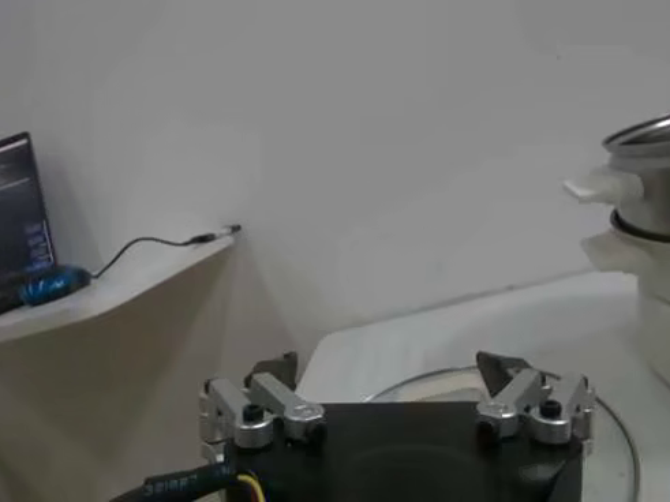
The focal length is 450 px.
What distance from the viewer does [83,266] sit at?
33.32 inches

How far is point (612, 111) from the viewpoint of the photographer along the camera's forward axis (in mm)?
615

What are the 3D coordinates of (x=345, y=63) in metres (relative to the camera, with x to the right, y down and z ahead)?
(0.017, -0.282, 0.675)

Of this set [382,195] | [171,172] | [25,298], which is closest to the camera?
[25,298]

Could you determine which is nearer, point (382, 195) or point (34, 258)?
point (382, 195)

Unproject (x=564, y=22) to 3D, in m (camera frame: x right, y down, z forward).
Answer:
(0.319, -0.318, 0.602)

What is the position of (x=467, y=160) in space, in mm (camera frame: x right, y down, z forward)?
(201, -137, 670)

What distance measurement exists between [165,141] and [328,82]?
11.41 inches

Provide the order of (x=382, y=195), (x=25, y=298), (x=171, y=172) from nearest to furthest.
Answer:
(x=25, y=298) < (x=382, y=195) < (x=171, y=172)

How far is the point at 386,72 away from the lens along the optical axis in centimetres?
66.6

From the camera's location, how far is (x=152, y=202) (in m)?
0.791

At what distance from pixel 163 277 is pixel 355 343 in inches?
11.47

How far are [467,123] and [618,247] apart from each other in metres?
0.357

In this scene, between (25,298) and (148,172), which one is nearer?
(25,298)

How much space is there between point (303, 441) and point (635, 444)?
307 millimetres

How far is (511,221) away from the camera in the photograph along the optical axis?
676 mm

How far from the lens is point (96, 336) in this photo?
2.874ft

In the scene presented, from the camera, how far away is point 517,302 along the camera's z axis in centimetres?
63.4

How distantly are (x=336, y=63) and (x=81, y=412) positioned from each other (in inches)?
32.71

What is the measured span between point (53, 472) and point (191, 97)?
838 millimetres

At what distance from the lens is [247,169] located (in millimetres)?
743

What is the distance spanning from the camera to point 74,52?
75.9 centimetres

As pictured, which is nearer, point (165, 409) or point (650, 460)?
point (650, 460)
